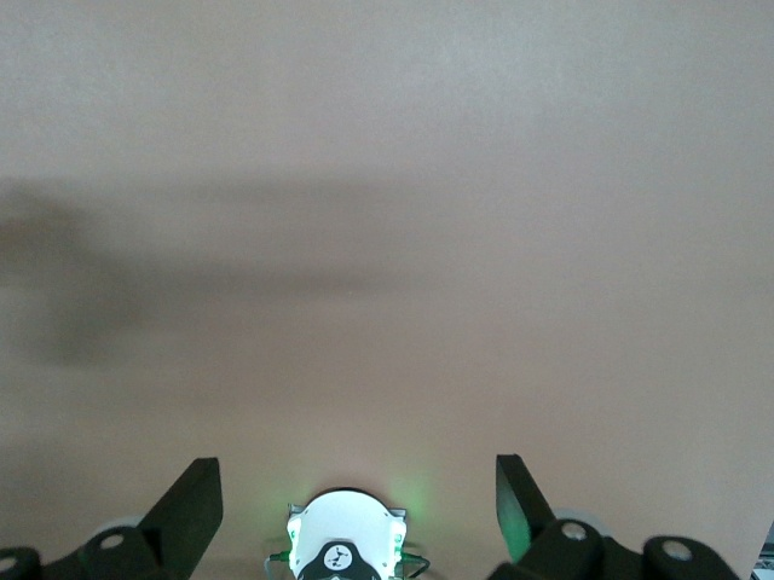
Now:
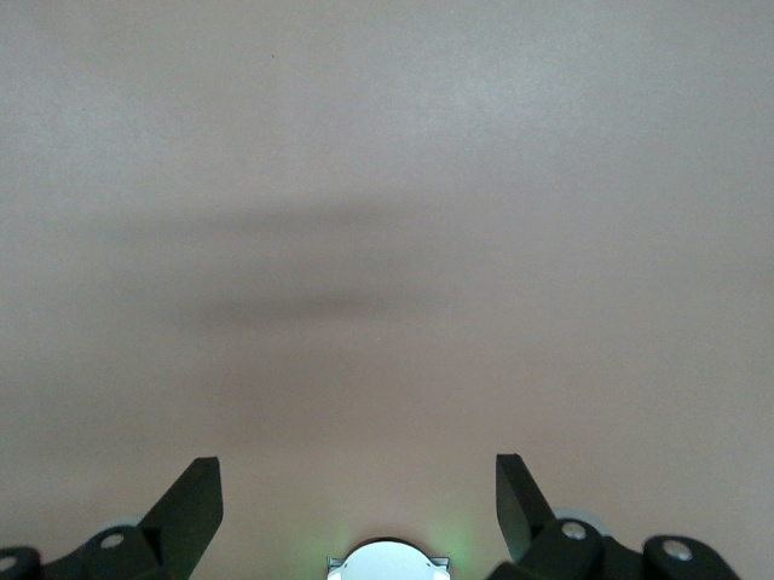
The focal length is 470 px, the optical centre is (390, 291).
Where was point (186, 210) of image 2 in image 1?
[163, 150]
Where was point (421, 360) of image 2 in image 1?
[391, 318]
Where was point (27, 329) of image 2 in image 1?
out of view
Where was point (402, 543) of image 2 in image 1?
[362, 493]
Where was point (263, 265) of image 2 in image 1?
[239, 212]
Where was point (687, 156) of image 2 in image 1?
[665, 132]
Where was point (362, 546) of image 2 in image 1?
[323, 494]
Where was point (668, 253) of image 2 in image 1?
[638, 227]
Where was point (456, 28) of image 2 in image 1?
out of view
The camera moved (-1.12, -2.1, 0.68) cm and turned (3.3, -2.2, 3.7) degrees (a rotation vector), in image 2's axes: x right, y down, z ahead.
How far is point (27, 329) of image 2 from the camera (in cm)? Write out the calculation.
Same point in image 1: out of view, so can't triangulate
Depth ≈ 62.4 cm
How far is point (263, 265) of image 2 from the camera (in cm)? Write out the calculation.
Same point in image 1: (239, 212)
Lens distortion: small
With the camera's turn undone = (239, 212) rotated by (-3.3, 2.2, -3.7) degrees = (256, 249)
Shift in y = 249 − 265 = -16 px
Pixels from centre = 249 − 291 = -42 px
Depth = (focal length × move down − pixels from centre × move ahead) / shift = (470 × (-2.1) − (-42) × 0.68) / (-16) = (-987 − (-28.56)) / (-16) = -958.44 / (-16) = 59.9 cm
